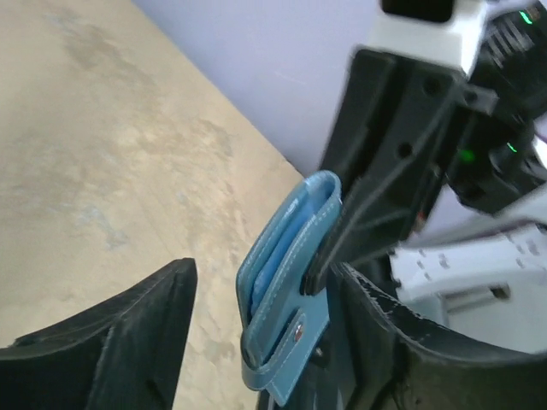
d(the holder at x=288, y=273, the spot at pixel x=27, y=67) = 16 inches
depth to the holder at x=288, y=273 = 6 inches
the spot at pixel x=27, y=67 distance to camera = 16 inches
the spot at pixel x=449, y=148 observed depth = 8 inches
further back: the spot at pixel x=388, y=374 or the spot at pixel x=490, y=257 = the spot at pixel x=490, y=257
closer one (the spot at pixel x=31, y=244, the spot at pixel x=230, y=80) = the spot at pixel x=31, y=244
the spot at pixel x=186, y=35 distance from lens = 25 inches
